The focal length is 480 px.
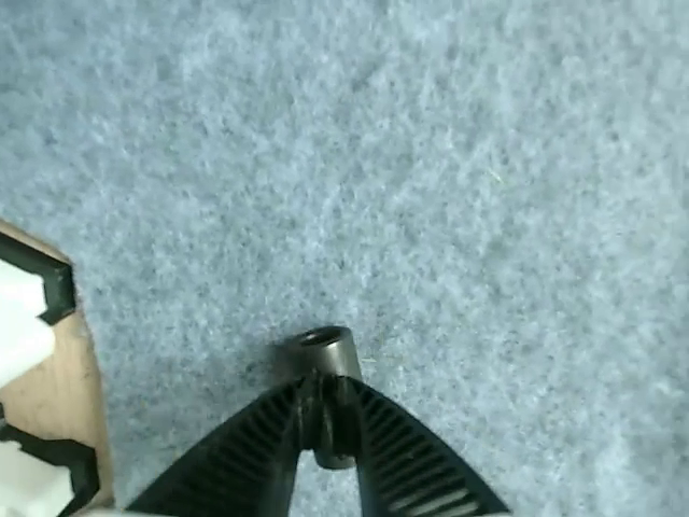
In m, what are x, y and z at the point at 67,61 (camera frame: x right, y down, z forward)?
(-0.063, -0.043, 0.106)

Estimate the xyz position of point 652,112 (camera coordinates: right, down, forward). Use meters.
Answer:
(0.069, -0.034, 0.114)

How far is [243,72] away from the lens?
0.11m

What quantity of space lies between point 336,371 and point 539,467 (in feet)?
0.25

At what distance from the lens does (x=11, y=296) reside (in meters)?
0.11

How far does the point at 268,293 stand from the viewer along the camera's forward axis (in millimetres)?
124

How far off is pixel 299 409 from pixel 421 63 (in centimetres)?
8.0

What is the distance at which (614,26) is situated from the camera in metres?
0.11

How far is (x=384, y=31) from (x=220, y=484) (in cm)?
9.5

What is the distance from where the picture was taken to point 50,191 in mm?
114

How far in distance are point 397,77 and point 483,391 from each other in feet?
0.28

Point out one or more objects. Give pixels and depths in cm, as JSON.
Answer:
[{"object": "dark sleeve", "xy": [326, 351], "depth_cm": 11.0}, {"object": "brown board", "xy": [59, 399], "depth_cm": 13.1}]

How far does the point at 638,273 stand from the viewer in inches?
4.96

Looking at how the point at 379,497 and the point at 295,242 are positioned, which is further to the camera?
the point at 295,242

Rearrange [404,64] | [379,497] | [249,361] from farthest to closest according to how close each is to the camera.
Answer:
[249,361], [404,64], [379,497]

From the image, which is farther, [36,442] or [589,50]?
[36,442]

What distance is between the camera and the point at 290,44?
10.6cm

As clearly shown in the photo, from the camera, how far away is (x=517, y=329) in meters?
0.13
